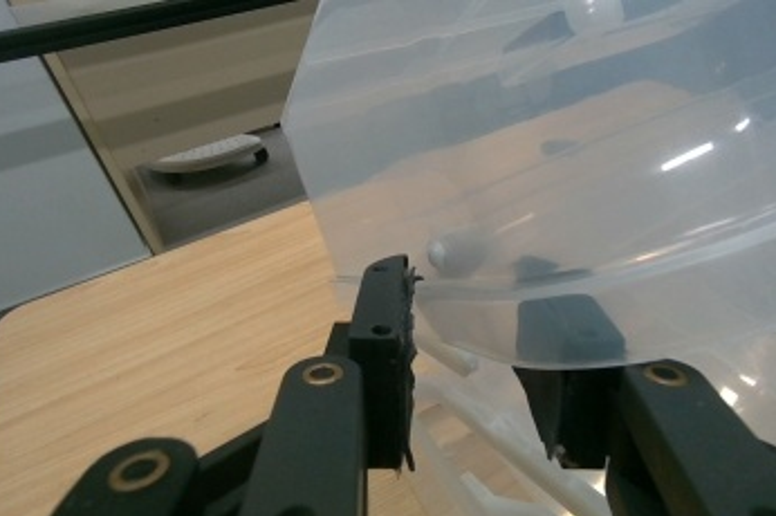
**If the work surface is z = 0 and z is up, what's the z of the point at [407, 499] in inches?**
Its height is 0.0 in.

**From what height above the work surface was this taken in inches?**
It's 9.9 in up.

